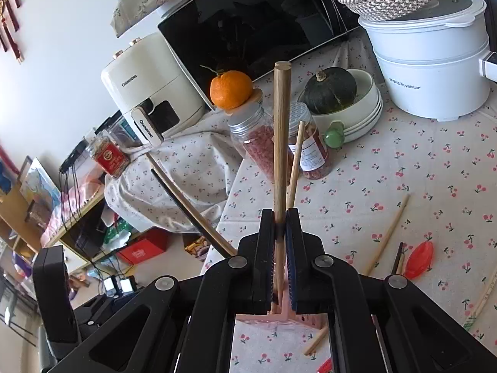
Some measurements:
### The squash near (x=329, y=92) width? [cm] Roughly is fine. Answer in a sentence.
The real-world width of the squash near (x=329, y=92) is close to 11cm.

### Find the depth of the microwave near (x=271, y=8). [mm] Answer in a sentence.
From the viewpoint of this photo, the microwave near (x=271, y=8) is 447mm away.

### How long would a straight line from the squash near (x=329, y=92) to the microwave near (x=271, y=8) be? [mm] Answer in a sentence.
The squash near (x=329, y=92) and the microwave near (x=271, y=8) are 246mm apart.

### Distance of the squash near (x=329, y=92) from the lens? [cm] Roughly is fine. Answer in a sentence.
The estimated depth of the squash near (x=329, y=92) from the camera is 38cm.

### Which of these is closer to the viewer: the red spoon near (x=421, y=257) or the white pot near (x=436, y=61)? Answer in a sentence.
Of the two, the red spoon near (x=421, y=257) and the white pot near (x=436, y=61), the one nearest the camera is the red spoon.

